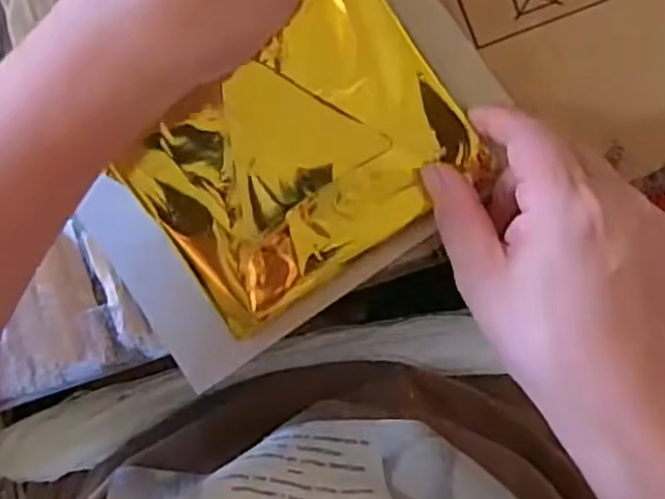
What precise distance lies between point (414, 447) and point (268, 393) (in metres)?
0.125

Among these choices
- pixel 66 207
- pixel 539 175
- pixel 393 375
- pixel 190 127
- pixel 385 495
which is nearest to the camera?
pixel 66 207

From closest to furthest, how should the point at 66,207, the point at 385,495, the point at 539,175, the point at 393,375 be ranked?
1. the point at 66,207
2. the point at 539,175
3. the point at 385,495
4. the point at 393,375

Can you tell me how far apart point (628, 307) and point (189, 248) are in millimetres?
173

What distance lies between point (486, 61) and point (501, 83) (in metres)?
0.012

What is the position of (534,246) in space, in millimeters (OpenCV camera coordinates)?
(73, -2, 268)

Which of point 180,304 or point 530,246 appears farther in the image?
point 180,304

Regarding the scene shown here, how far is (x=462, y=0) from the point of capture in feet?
1.067

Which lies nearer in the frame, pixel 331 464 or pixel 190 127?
pixel 190 127

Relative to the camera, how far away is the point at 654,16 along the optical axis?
1.080ft

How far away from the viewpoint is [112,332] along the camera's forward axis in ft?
1.064

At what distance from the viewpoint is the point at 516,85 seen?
12.90 inches

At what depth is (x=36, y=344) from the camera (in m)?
0.321

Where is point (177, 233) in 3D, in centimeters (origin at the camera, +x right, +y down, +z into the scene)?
(-6.8, -0.7, 30.4)

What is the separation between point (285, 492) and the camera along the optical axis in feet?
1.073

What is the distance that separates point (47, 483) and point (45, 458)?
0.016 meters

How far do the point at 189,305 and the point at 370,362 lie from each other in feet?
0.680

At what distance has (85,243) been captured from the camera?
1.056ft

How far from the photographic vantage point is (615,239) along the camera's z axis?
259 millimetres

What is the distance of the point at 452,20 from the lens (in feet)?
1.063

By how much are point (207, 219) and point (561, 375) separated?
6.02 inches

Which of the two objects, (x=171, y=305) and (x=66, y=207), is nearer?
(x=66, y=207)

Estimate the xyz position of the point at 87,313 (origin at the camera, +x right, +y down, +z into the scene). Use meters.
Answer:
(-0.115, 0.030, 0.323)
